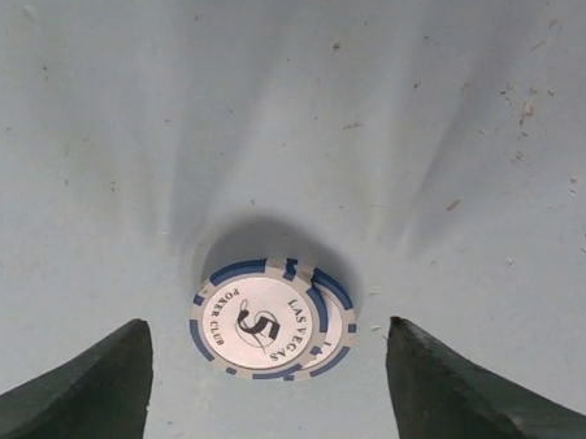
### Please estimate the fingertips' distance from the white-and-blue poker chip at (260, 309). Answer in millimeters.
~11 mm

